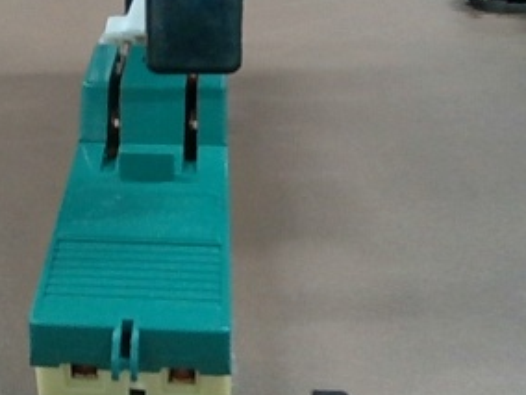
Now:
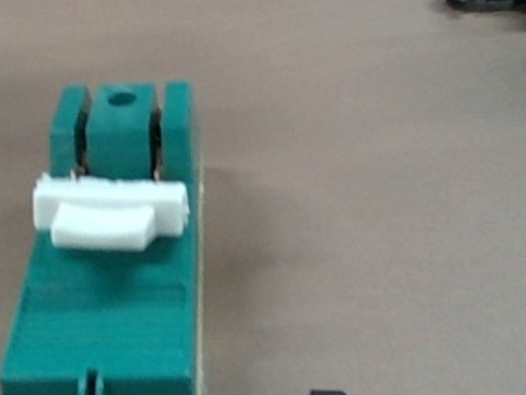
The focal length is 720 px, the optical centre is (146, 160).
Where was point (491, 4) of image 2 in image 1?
[512, 6]
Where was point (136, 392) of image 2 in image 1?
[171, 345]
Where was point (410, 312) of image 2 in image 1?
[439, 291]
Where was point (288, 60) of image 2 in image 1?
[309, 46]
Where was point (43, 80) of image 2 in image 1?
[61, 50]
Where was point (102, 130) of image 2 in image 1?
[138, 87]
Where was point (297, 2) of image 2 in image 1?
out of view
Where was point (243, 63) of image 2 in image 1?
[264, 47]
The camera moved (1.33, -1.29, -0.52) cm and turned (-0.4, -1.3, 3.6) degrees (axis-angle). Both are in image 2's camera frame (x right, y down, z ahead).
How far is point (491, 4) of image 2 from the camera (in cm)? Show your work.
Match in image 1: (512, 6)
Lens distortion: small
Corrected for the turn = (512, 6) rotated by (0.4, 1.3, -3.6) degrees = (523, -25)
Shift in x = 523 - 491 = 32 px
Pixels from centre = 523 - 146 = 377 px
Depth = (focal length · move right - pixels from centre · move ahead) / shift = (720 · 1.33 - 377 · (-0.52)) / 32 = (957.6 - (-196.04)) / 32 = 1153.64 / 32 = 36.1 cm
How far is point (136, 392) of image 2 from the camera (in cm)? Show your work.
Match in image 1: (171, 345)
Lens distortion: small
Corrected for the turn = (171, 345) rotated by (0.4, 1.3, -3.6) degrees = (199, 337)
Shift in x = 199 - 136 = 63 px
Pixels from centre = 199 - 146 = 53 px
Depth = (focal length · move right - pixels from centre · move ahead) / shift = (720 · 1.33 - 53 · (-0.52)) / 63 = (957.6 - (-27.56)) / 63 = 985.16 / 63 = 15.6 cm
